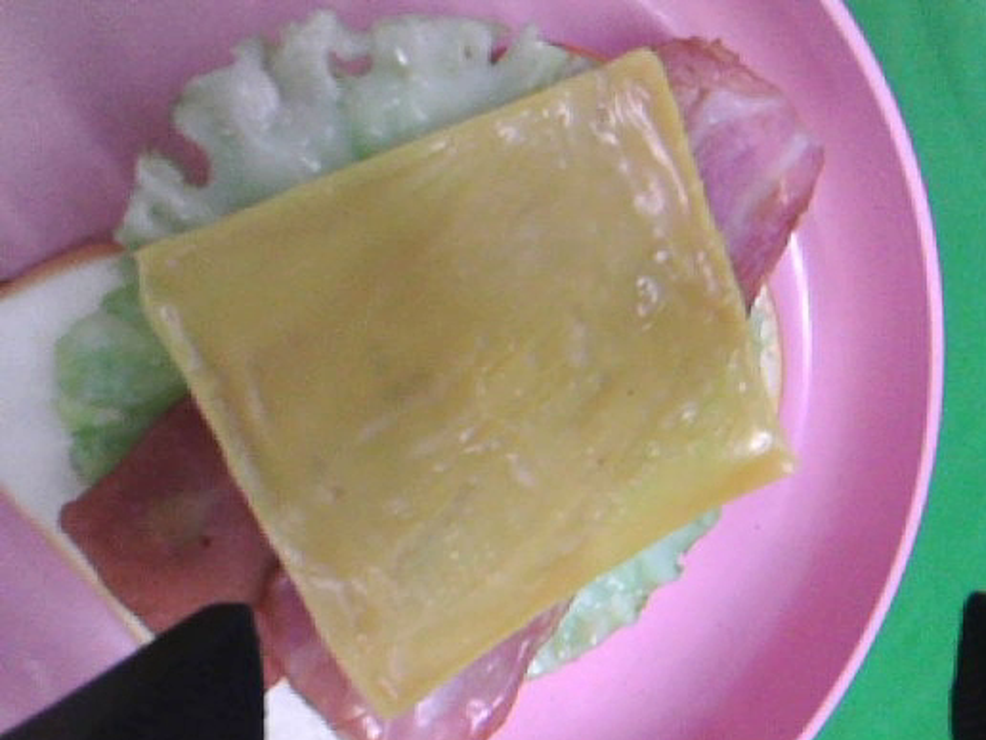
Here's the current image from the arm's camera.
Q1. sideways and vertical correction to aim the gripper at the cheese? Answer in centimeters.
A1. left 2.3, up 2.7

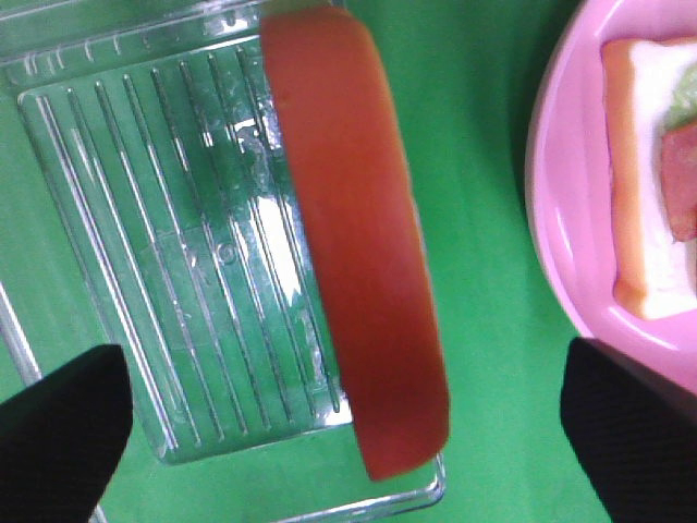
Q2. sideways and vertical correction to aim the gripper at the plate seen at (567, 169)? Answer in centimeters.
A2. right 8.9, up 2.2

